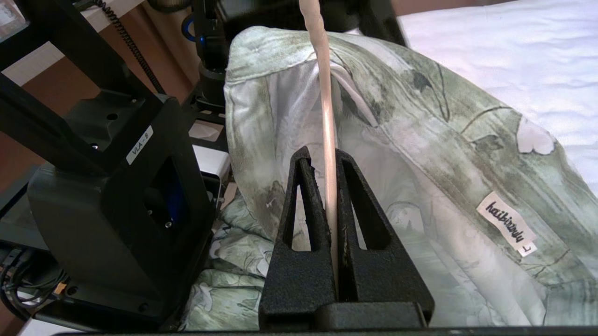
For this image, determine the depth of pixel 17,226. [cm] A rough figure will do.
Roughly 41 cm.

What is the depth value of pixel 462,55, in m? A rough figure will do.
About 0.56 m from the camera.

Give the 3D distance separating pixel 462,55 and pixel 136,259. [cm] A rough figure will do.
Close to 62 cm.

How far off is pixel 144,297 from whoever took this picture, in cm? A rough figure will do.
The camera is 37 cm from pixel 144,297.

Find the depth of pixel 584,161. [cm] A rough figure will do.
Pixel 584,161 sits about 34 cm away.

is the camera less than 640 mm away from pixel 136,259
yep

